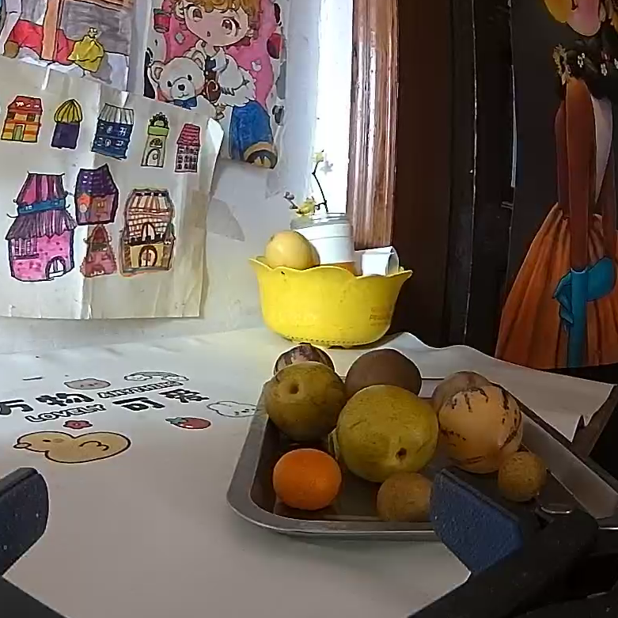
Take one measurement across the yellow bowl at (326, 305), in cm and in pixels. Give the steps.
True span ≈ 16.8 cm
Edges: (260, 300), (393, 310)
Span in pixels = √((393 − 260)² + (310 − 300)²) = 133 px
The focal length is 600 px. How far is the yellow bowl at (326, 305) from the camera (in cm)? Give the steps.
Distance from the camera = focal length × true span / span in pixels = 600 × 16.8 / 133 = 75.8 cm
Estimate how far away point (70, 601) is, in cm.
19.1
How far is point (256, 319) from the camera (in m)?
0.843
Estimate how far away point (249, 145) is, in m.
0.787
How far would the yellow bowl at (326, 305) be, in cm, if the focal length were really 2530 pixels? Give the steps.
Distance from the camera = focal length × true span / span in pixels = 2530 × 16.8 / 133 = 319.6 cm
